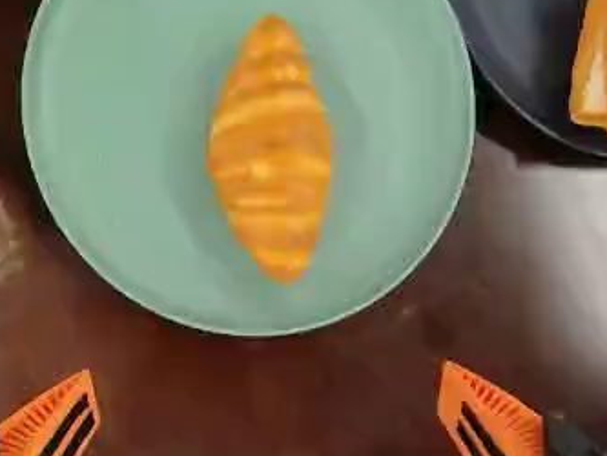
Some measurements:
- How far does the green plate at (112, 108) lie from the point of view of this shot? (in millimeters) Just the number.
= 253
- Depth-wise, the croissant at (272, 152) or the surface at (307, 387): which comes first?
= croissant at (272, 152)
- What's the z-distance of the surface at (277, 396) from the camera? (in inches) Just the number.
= 10.3
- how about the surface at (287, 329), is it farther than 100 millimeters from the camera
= Yes.
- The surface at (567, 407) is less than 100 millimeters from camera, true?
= No.
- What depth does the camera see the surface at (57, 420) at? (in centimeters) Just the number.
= 13.2
